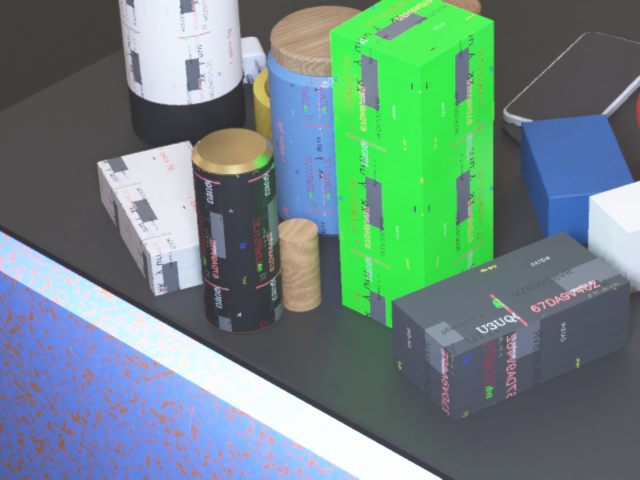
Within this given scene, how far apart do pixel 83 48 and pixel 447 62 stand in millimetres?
2422

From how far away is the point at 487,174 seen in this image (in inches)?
58.34

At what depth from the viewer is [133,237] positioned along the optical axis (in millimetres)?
1580

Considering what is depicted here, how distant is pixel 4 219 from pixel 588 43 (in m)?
0.490

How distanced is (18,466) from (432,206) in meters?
0.449

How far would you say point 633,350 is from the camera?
4.873 ft

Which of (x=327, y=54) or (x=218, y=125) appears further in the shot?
(x=218, y=125)

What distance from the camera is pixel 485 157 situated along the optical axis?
147.3 centimetres

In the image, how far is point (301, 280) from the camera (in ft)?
4.994

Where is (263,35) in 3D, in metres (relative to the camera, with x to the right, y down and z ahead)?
(-0.046, -0.167, 1.855)

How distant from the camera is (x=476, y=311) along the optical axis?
4.721 feet

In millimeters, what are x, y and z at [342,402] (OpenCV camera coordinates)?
(14, 104, 1453)

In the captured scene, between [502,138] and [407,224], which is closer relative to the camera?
[407,224]

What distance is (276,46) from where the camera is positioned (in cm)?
154.5

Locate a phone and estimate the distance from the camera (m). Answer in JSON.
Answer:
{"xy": [581, 81], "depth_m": 1.756}

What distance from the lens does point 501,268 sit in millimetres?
1477

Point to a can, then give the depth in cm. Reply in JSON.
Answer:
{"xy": [238, 230], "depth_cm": 146.6}

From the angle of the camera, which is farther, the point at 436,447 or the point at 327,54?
the point at 327,54

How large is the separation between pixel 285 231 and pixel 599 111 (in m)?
0.323
